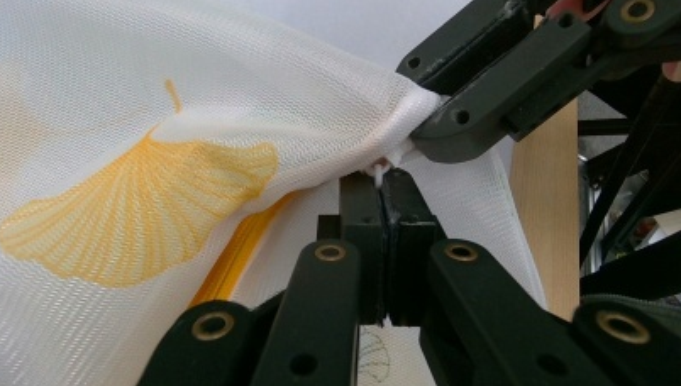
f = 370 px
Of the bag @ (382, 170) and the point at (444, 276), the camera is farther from the bag @ (382, 170).
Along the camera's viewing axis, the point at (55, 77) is 0.135 metres out.
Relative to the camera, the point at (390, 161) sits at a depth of 0.119 metres.
